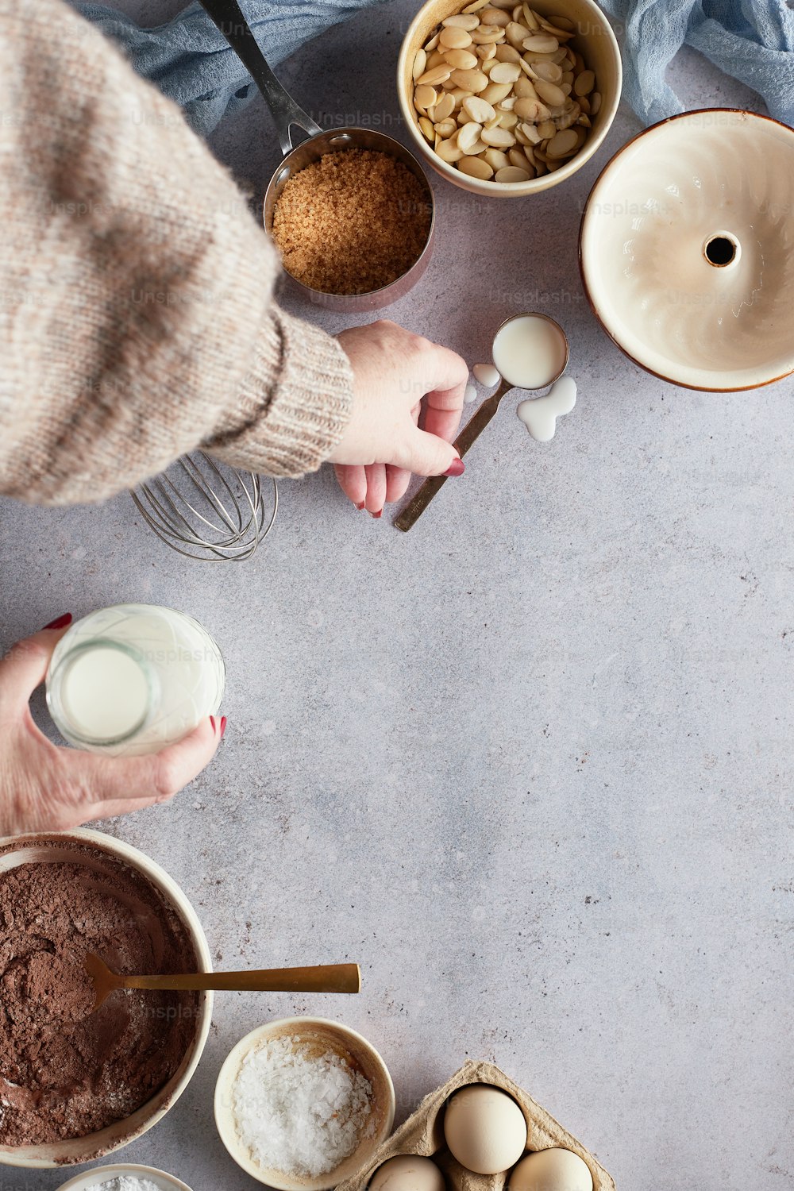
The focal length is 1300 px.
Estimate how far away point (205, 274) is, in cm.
45.4
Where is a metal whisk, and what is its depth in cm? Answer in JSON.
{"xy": [207, 509], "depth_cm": 71.4}
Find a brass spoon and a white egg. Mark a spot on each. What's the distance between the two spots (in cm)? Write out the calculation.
Brass spoon: pixel (230, 979), depth ≈ 64.2 cm
White egg: pixel (484, 1129), depth ≈ 64.2 cm
Gap across the image ≈ 14.6 cm
Depth gap = 64.2 - 64.2 = 0.0 cm
Distance = √(gap across the image² + depth gap²) = √(14.6² + 0.0²) = 14.6 cm
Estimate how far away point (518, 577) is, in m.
0.706
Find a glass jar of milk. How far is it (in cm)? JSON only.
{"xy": [132, 680], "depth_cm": 62.4}
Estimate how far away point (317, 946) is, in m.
0.700
